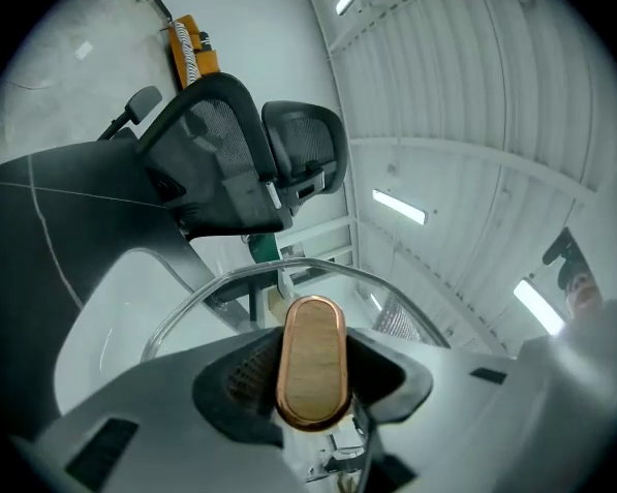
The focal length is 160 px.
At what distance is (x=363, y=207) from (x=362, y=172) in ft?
3.068

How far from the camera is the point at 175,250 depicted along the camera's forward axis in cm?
26.7

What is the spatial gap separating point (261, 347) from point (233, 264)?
2418 millimetres

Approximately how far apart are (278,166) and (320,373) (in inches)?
13.87

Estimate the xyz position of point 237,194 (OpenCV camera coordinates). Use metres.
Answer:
(-0.192, -0.140, 0.392)

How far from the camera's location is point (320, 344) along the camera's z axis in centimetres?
8.2

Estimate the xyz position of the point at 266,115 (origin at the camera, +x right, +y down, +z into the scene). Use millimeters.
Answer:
(-79, -243, 237)

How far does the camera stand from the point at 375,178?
2.800 meters

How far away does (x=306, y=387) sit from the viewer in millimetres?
66

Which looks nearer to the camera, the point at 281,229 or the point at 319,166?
the point at 319,166

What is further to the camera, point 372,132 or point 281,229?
point 372,132

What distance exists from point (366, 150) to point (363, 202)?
50.99 inches

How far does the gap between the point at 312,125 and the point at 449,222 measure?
7.215 feet

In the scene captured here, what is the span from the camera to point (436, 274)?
2055 mm

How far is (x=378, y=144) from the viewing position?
2270 millimetres

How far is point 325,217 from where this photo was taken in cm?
402.3

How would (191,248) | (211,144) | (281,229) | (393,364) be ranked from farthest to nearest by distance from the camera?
(281,229) → (191,248) → (211,144) → (393,364)

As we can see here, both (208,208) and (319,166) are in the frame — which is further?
(208,208)

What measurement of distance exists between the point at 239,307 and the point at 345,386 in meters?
0.461

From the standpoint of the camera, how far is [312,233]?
13.310 ft

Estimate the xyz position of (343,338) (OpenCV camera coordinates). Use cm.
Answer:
(2.1, 5.6, 8.4)

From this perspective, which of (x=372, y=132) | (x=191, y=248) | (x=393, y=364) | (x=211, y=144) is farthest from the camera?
(x=372, y=132)

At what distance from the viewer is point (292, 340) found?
0.084m
